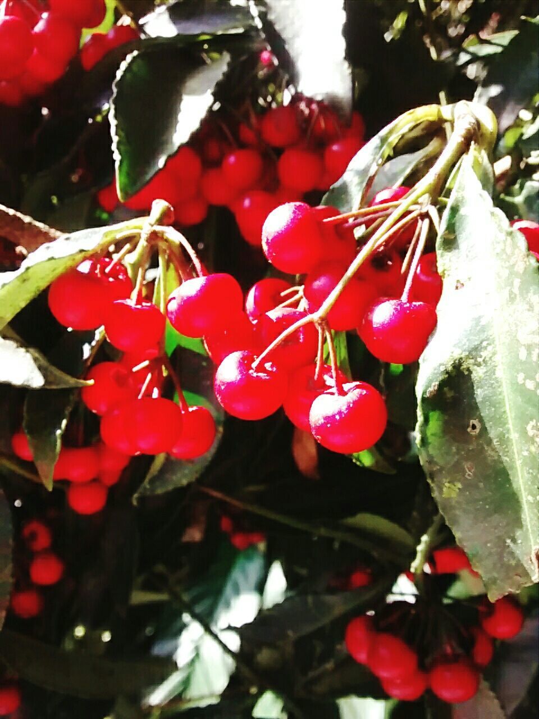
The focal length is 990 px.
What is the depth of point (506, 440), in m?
0.096
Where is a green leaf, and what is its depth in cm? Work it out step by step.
Location: (157, 108)
Endpoints: (118, 195), (189, 51)
Apparent size = sqrt((189 - 118)^2 + (195 - 51)^2) = 161 px
Actual size ≈ 2.2 cm
Depth = focal length * actual size / apparent size = 990 * 2.2 / 161 = 13.5 cm
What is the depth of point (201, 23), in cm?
14.8
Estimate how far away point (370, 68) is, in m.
0.148
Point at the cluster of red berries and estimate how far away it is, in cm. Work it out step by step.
Location: (251, 165)
Endpoints: (107, 210), (364, 131)
Apparent size = sqrt((364 - 107)^2 + (210 - 131)^2) = 269 px
Actual size ≈ 4.1 cm
Depth = focal length * actual size / apparent size = 990 * 4.1 / 269 = 15.1 cm
